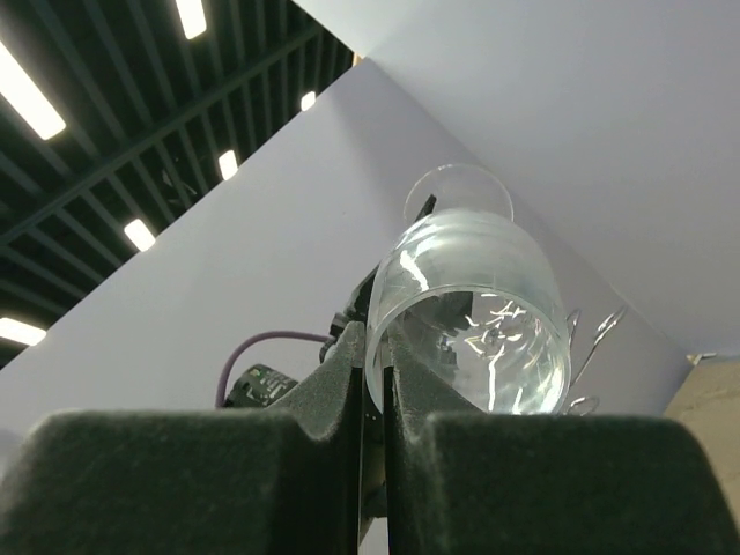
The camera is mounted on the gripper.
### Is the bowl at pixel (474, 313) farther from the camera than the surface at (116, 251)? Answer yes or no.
No

